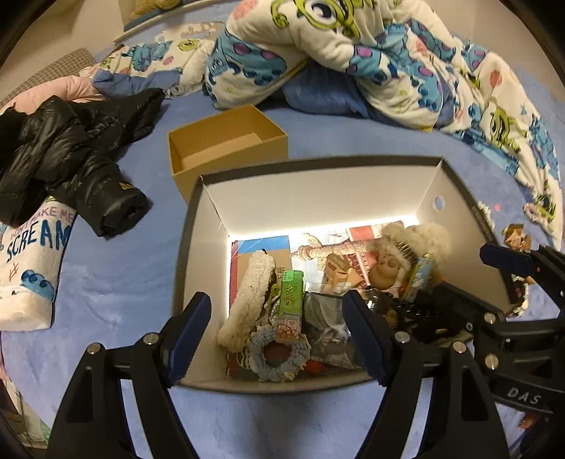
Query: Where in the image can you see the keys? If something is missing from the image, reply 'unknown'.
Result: unknown
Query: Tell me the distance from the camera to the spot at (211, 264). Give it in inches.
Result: Maybe 9.1 inches.
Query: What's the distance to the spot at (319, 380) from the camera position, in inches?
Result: Depth: 6.2 inches.
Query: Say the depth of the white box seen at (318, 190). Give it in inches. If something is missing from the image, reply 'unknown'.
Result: I'd say 9.8 inches.
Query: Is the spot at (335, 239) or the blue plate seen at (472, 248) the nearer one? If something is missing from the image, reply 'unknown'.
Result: unknown
